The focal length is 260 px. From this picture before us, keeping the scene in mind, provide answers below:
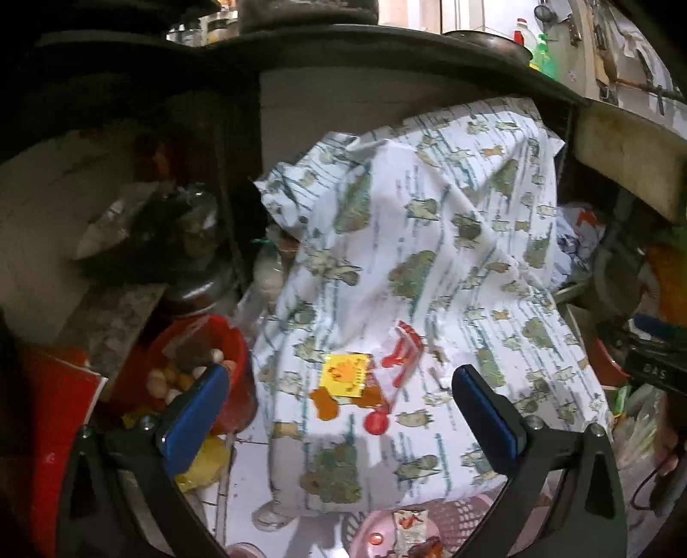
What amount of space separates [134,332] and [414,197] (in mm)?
513

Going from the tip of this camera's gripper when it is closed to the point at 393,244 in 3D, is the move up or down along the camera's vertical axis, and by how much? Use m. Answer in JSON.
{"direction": "up", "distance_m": 0.087}

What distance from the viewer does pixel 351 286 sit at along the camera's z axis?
0.340 metres

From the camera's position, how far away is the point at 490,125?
1.174ft

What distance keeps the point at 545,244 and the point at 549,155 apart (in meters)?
0.204

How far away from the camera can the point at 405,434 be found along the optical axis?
27.3 cm

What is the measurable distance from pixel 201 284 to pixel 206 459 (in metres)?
0.373

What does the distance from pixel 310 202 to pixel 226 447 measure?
549 mm

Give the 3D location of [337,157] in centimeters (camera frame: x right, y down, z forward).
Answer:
(-0.8, -25.1, 45.7)

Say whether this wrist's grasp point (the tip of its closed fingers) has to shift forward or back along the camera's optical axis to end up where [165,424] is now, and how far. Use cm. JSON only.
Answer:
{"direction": "back", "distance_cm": 6.9}

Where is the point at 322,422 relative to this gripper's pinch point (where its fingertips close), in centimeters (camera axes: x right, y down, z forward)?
(-2.2, 12.5, 15.7)

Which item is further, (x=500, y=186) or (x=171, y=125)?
(x=171, y=125)

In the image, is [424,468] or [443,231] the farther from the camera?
[443,231]

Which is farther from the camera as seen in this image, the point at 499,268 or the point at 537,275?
the point at 537,275

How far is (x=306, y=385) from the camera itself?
0.321 metres

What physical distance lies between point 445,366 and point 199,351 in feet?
1.572

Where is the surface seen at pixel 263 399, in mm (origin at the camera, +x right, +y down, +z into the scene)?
(-119, 170, 368)

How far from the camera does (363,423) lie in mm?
287

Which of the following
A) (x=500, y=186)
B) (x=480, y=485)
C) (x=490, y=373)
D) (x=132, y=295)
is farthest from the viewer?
(x=132, y=295)

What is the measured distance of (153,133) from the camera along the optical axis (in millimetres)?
492

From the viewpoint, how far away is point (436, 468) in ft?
0.771

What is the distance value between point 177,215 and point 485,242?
51.3 centimetres

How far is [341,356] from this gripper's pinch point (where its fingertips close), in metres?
0.233

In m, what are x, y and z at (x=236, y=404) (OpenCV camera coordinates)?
(-0.210, 0.232, 0.461)

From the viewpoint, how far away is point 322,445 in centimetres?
26.4

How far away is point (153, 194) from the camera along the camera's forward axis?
0.490 m

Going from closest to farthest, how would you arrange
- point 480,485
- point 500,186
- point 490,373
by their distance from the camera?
1. point 480,485
2. point 490,373
3. point 500,186
